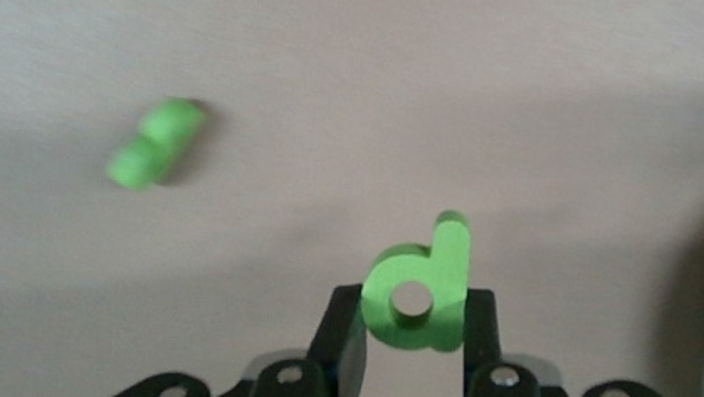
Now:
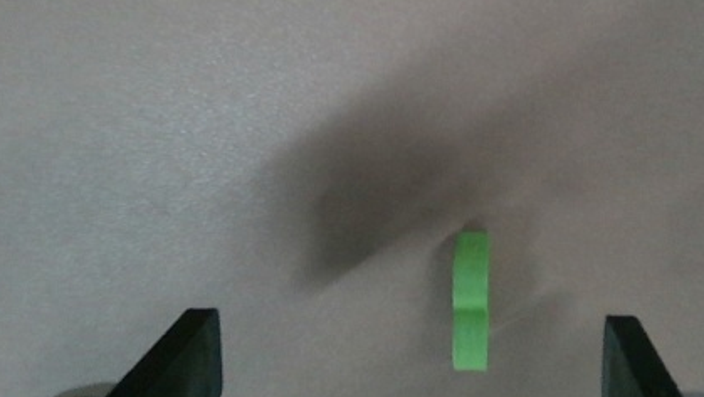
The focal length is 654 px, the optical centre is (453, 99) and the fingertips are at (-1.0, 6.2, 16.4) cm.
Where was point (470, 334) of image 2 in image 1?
[131, 155]
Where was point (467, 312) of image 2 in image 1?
[143, 137]
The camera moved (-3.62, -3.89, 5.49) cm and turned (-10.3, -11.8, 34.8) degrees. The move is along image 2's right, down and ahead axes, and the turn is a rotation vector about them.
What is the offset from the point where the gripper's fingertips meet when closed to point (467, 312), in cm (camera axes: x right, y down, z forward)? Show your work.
Same point in image 1: (143, 137)
Lens distortion: small
Without the rotation = (143, 137) rotated by (10.3, 11.8, -34.8) degrees = (328, 146)
Disparity in y = 146 − 312 = -166 px
Pixels from centre = 146 − 99 = 47 px
Depth = (focal length × move down − pixels from centre × move ahead) ÷ disparity = (654 × (-3.89) − 47 × 5.49) ÷ (-166) = (-2544.06 − 258.03) ÷ (-166) = -2802.09 ÷ (-166) = 16.9 cm
Right of the camera = (x − centre x) × depth ÷ focal length = (467 − 453) × 16.9 ÷ 654 = 0.4 cm
Down from the camera = (y − centre y) × depth ÷ focal length = (312 − 99) × 16.9 ÷ 654 = 5.5 cm
From the fingertips = (right, down, depth) − fingertips = (0.4, 5.5, 16.9) − (-1.0, 6.2, 16.4) = (1.4, -0.7, 0.5) cm
Between the fingers? maybe
